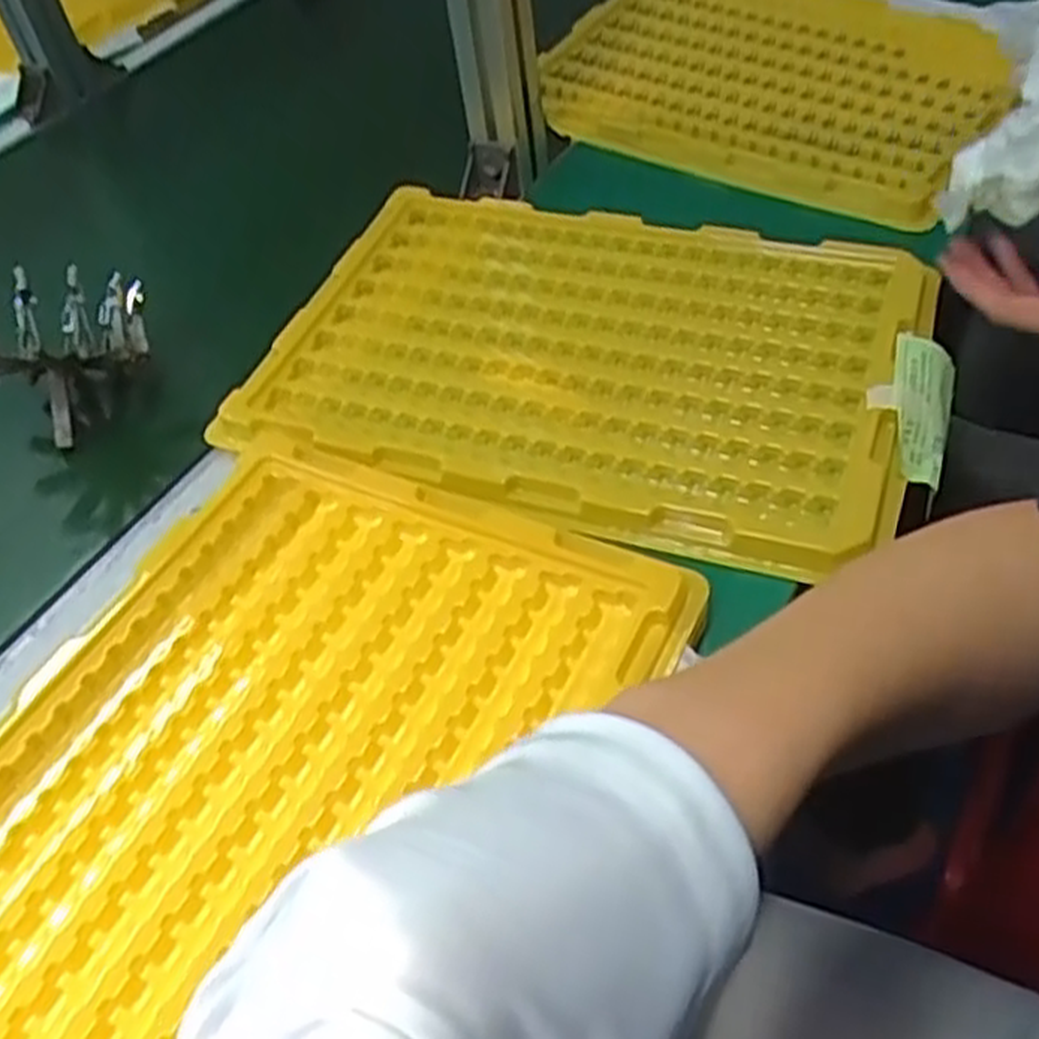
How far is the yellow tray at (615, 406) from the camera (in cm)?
58.2
